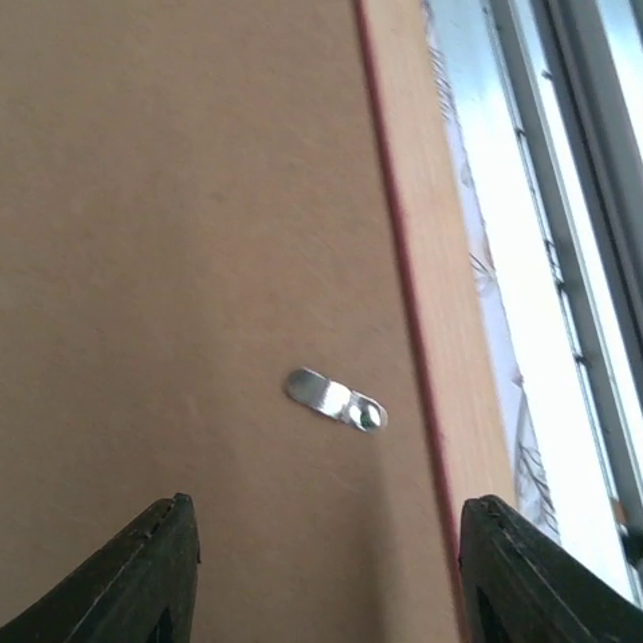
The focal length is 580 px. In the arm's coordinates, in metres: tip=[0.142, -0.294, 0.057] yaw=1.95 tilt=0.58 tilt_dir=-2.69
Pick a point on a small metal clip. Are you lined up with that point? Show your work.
Small metal clip: at (315, 391)
Spot straight below the gripper: (335, 492)
Error right in the picture ≈ -0.005 m
Error up in the picture ≈ 0.023 m
Picture right, in the arm's axes = (cos(yaw), sin(yaw)) = (cos(1.95), sin(1.95)) = (-0.370, 0.929)
Picture up, in the arm's axes = (-sin(yaw), cos(yaw)) = (-0.929, -0.370)
Move = error right × picture right + error up × picture up = -0.005 × (-0.370, 0.929) + 0.023 × (-0.929, -0.370) = (-0.020, -0.013) m
Target = tip + move = (0.142, -0.294) + (-0.020, -0.013) = (0.122, -0.307) m
Distance to move = √((-0.020)² + (-0.013)²) = 0.024 m
Lined up (within 0.02 m)? 0.024 ≥ 0.02, so no
